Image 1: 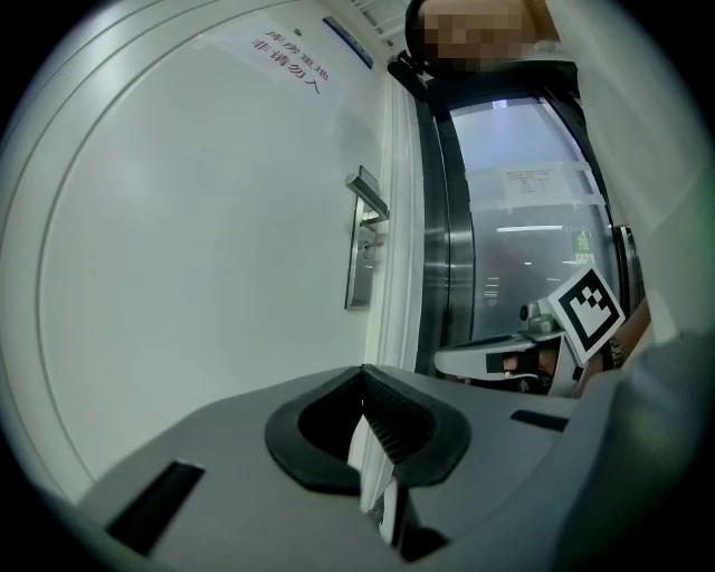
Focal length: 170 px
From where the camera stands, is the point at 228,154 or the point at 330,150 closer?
The point at 228,154 is closer to the camera.

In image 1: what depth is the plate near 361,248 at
0.341 meters from the camera.

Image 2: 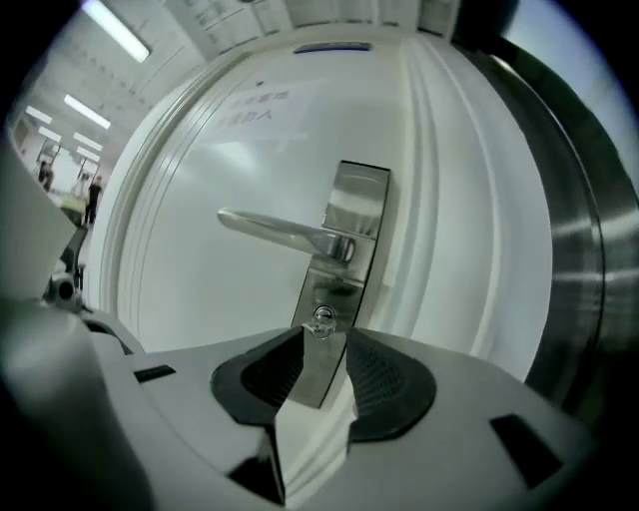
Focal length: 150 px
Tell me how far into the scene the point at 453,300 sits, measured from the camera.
Roughly 0.109 meters from the viewpoint.

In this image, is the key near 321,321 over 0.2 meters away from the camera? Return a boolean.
false

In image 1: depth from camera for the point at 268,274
I'd say 0.204 meters.

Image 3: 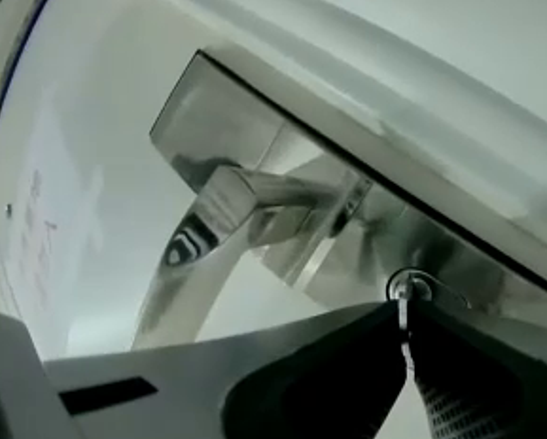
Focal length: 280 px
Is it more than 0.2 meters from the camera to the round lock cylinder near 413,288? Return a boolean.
false

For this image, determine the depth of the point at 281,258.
Roughly 0.147 meters from the viewpoint.

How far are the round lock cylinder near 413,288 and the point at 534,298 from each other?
approx 0.053 meters

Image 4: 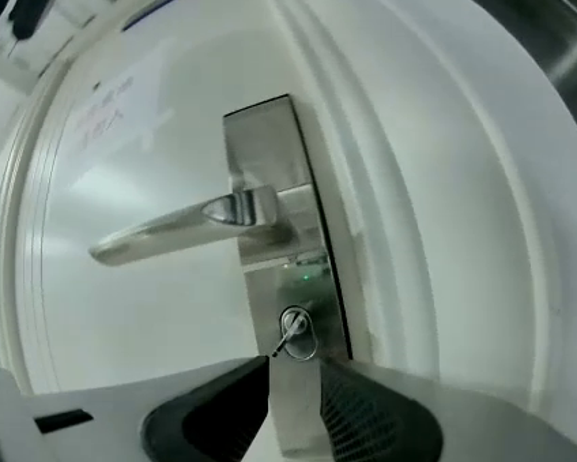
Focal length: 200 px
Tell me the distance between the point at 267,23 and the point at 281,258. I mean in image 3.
Somewhere around 0.113 meters.

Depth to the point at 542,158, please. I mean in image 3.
Roughly 0.065 meters from the viewpoint.

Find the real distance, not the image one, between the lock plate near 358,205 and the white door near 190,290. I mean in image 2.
They're about 0.292 meters apart.

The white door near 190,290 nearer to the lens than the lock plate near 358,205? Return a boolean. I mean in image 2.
false

